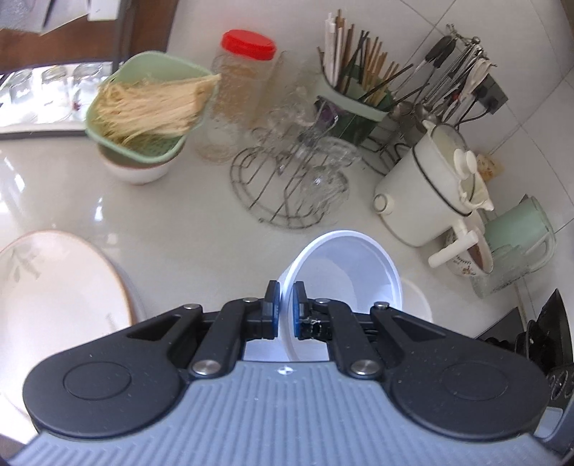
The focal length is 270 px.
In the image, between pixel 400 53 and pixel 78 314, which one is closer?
pixel 78 314

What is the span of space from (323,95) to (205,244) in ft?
1.008

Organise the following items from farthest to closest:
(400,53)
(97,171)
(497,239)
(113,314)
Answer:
1. (497,239)
2. (400,53)
3. (97,171)
4. (113,314)

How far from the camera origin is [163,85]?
0.246 metres

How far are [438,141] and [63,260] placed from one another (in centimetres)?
55.9

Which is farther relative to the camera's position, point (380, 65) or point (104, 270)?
point (380, 65)

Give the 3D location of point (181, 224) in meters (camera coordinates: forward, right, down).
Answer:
(0.324, -0.134, 0.000)

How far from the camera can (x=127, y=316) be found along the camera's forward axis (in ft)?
0.641

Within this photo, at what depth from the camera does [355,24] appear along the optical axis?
39.3cm

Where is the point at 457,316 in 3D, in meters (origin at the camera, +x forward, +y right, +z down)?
(0.460, 0.360, 0.192)

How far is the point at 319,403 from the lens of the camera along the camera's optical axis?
0.048 metres

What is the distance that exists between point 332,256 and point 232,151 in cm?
26.0

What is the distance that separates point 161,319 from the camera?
3.28 inches

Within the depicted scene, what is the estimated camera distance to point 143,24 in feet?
0.875

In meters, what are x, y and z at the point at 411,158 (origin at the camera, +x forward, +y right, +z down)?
(0.434, 0.222, -0.120)

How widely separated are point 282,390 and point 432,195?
43.5cm

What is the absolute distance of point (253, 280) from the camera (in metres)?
0.326

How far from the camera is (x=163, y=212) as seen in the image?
321 millimetres

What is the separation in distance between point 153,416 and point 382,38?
1.998 feet

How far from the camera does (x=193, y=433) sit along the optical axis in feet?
0.123

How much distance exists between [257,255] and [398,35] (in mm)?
513

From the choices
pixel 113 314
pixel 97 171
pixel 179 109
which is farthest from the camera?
pixel 97 171

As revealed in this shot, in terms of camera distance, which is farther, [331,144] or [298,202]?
[298,202]
